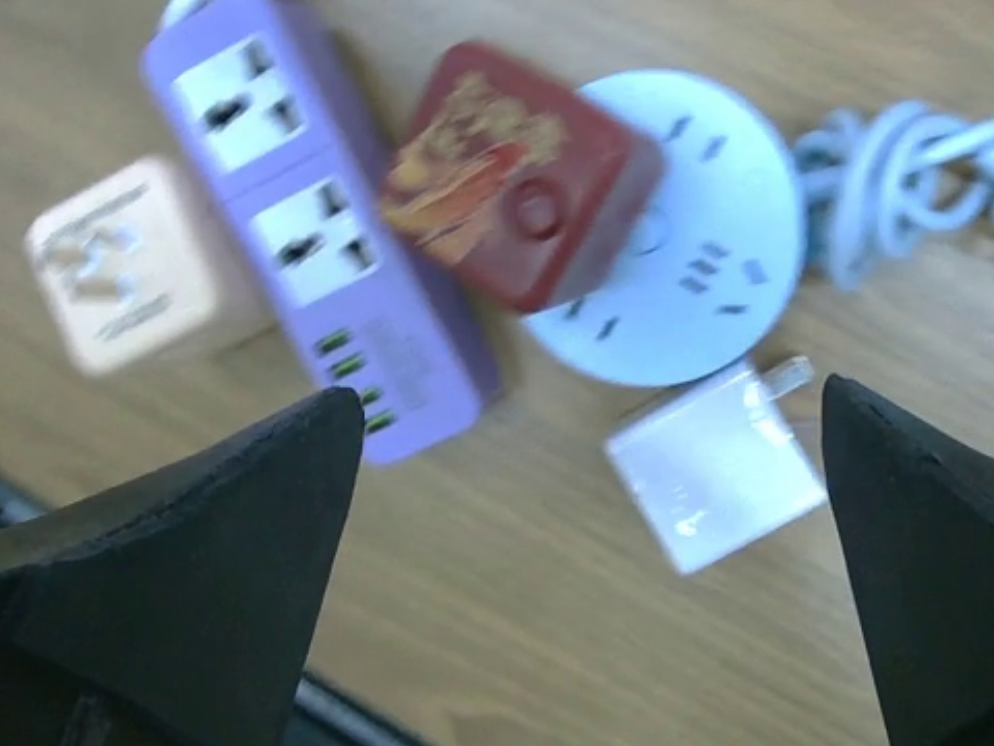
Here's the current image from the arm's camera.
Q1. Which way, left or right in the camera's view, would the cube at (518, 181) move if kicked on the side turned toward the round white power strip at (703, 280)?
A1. Left.

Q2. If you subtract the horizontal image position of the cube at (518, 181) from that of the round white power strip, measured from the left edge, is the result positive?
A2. Yes.

